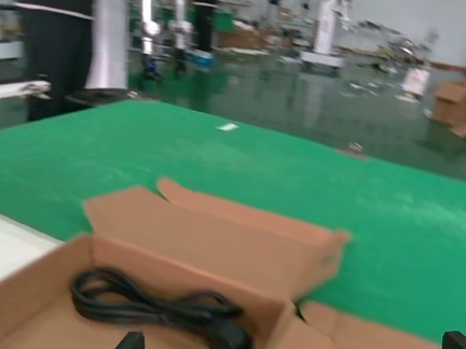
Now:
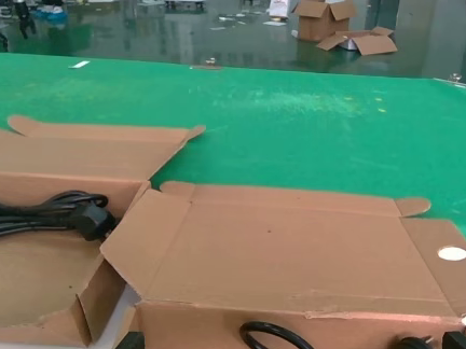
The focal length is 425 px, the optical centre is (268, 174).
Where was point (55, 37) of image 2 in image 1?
[198, 78]
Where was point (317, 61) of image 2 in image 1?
[448, 146]
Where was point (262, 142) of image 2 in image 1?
[413, 267]
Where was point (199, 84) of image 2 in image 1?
[342, 173]
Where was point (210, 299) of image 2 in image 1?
out of view
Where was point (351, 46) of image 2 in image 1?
out of view
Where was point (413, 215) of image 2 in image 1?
out of view
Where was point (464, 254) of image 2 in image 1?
out of view
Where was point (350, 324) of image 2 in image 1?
out of view
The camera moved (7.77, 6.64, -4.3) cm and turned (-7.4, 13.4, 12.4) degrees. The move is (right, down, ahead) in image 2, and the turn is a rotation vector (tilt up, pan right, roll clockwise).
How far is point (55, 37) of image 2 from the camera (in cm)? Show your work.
Same point in image 1: (198, 78)
Lens distortion: small
With the camera's turn undone = (198, 78) rotated by (7.4, -13.4, -12.4) degrees = (57, 40)
Shift in y = 40 - 37 = 3 px, too small to triangulate
Depth ≈ 387.8 cm
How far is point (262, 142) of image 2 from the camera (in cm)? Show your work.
Same point in image 1: (413, 267)
Lens distortion: small
With the camera's turn undone = (413, 267) rotated by (7.4, -13.4, -12.4) degrees = (317, 187)
Shift in x = 317 - 262 = 55 px
Pixels from centre = 317 - 268 = 49 px
Depth = (focal length · move right - pixels from centre · move ahead) / shift = (425 · 7.77 - 49 · (-4.3)) / 55 = (3302.25 - (-210.7)) / 55 = 3512.95 / 55 = 63.9 cm
